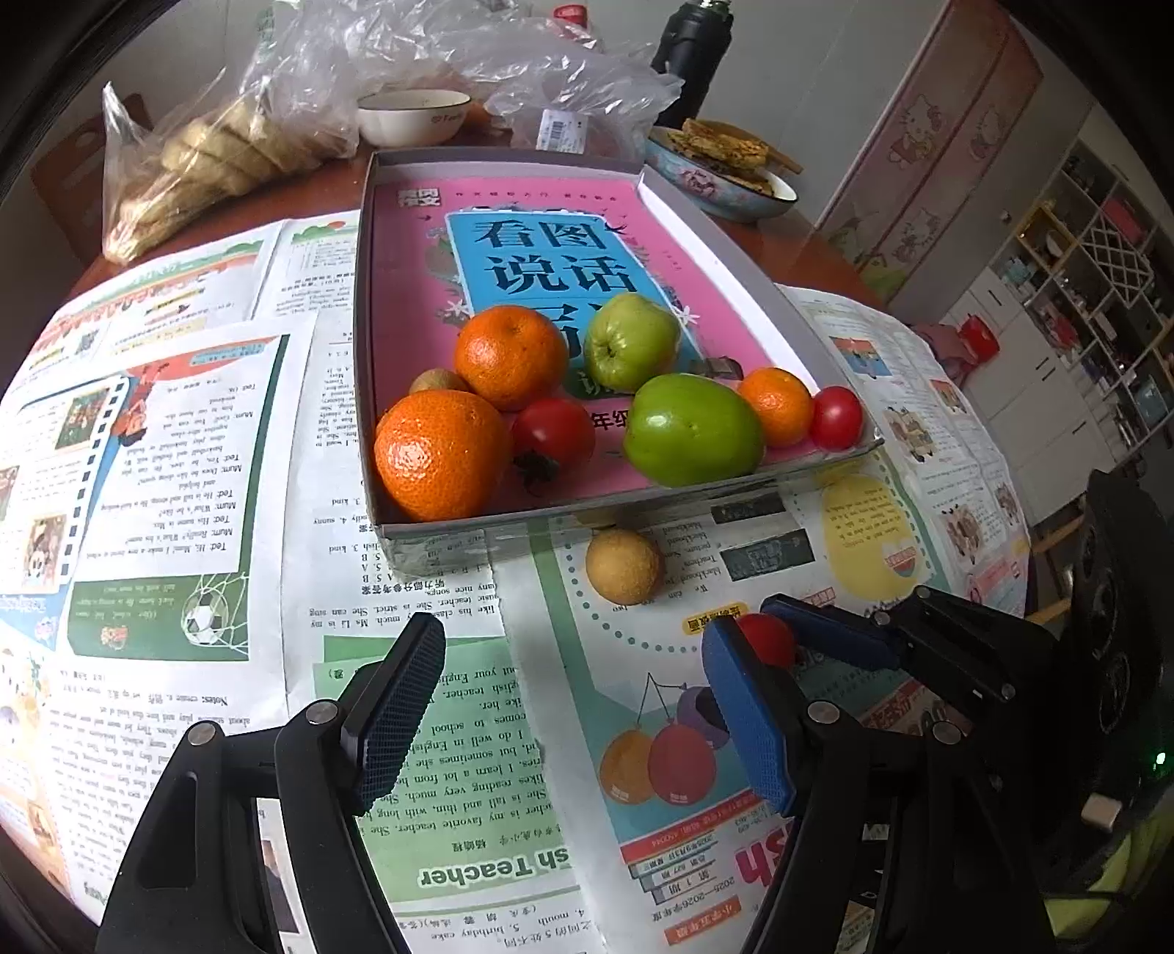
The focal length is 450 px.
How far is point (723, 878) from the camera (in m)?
0.112
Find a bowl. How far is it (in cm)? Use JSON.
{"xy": [727, 200], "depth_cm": 34.5}
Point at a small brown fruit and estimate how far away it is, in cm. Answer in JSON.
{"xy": [625, 564], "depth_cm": 14.2}
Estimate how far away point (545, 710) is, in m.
0.134
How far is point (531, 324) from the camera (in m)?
0.154
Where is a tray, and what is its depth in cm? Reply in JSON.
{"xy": [462, 233], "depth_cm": 23.6}
